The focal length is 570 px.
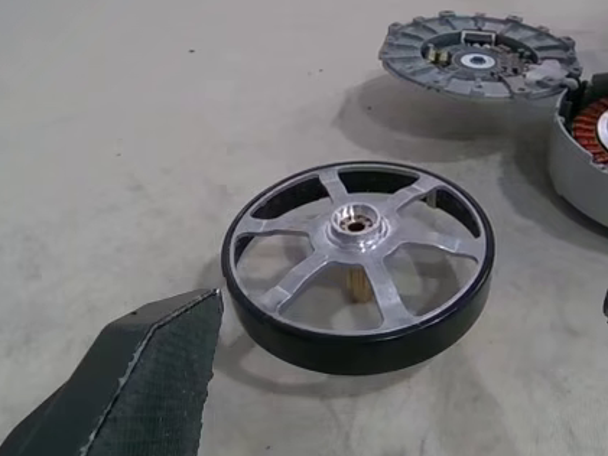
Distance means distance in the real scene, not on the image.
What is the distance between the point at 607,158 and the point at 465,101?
10.0 centimetres

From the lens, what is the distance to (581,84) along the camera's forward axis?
0.750ft

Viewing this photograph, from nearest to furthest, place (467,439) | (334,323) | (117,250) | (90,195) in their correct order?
(467,439)
(334,323)
(117,250)
(90,195)

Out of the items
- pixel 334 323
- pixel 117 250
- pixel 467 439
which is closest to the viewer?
pixel 467 439

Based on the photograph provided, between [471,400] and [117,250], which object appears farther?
[117,250]

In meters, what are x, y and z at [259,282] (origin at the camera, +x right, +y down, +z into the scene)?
(-0.015, 0.019, 0.196)

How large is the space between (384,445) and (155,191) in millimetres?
157

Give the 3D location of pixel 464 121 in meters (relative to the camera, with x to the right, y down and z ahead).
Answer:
(0.078, -0.051, 0.273)

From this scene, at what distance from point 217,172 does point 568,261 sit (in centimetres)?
15.3

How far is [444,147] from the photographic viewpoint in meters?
0.26

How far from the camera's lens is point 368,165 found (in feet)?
0.68

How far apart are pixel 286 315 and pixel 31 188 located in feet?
0.49

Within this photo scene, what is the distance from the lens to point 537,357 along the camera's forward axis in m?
0.16

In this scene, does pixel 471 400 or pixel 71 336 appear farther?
pixel 71 336

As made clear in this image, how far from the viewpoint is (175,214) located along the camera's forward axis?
0.24 m

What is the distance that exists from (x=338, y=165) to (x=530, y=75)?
0.10m

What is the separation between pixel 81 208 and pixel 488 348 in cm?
17.9

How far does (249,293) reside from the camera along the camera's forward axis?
164mm

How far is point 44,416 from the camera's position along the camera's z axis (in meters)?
0.06

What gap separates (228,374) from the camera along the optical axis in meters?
0.17

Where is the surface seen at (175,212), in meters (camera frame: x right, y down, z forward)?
(-0.052, -0.006, 0.243)

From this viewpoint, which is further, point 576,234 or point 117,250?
point 117,250

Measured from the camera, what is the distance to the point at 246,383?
172mm
